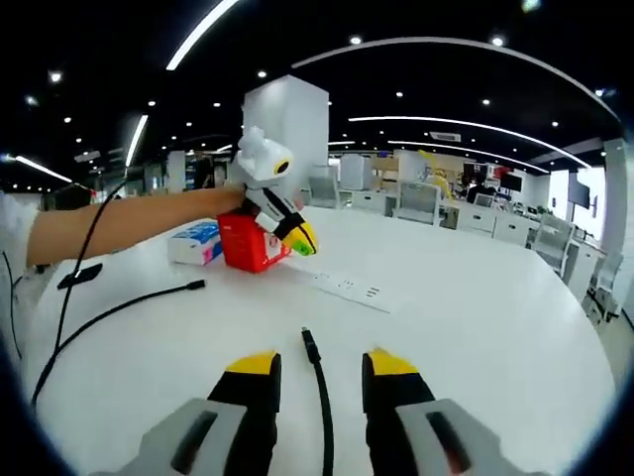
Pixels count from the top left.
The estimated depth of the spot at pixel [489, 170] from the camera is 3.173 metres.
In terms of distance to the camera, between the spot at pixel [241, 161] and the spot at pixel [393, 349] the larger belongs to the spot at pixel [241, 161].
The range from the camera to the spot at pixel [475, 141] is 3.815 metres.
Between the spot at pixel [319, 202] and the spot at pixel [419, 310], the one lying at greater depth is the spot at pixel [319, 202].
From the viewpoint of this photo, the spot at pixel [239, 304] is 0.253 metres away.
